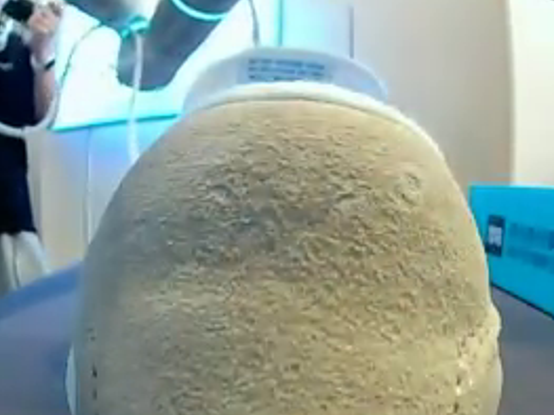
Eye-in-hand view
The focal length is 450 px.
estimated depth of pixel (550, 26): 1.585 metres
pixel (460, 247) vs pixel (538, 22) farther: pixel (538, 22)
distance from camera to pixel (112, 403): 0.060 metres
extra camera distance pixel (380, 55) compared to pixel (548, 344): 1.555 metres
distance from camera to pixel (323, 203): 0.065 metres
